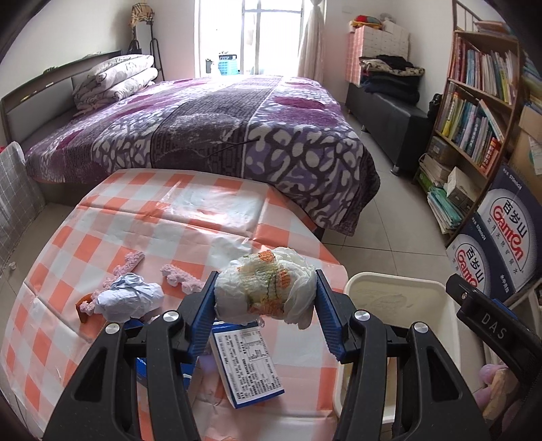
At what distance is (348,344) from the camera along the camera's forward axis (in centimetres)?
6.4

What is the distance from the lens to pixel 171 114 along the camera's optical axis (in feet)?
1.679

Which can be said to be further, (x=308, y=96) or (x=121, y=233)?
(x=308, y=96)

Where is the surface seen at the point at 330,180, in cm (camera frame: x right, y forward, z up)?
(13.4, 42.4, 9.3)

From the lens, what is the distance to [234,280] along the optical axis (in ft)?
0.324

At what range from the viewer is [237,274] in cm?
10.2

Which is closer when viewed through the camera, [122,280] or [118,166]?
[122,280]

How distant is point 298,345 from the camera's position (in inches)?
8.38

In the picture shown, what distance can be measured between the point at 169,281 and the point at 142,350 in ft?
0.680

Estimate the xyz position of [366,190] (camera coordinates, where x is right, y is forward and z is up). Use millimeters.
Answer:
(261, 498, 91)

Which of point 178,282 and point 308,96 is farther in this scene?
point 308,96

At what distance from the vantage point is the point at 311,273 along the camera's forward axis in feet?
0.348

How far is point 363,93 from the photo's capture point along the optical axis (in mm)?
1365

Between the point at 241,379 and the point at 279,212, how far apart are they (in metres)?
0.288

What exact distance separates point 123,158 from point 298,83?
1.091m

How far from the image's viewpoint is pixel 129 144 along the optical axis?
18.34 inches

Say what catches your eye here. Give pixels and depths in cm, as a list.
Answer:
- blue-and-white printed carton (247,366): 17.4 cm
- orange-and-white checked cloth (101,237): 30.1 cm
- pale blue crumpled paper ball (130,299): 18.7 cm

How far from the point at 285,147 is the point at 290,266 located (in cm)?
38.2
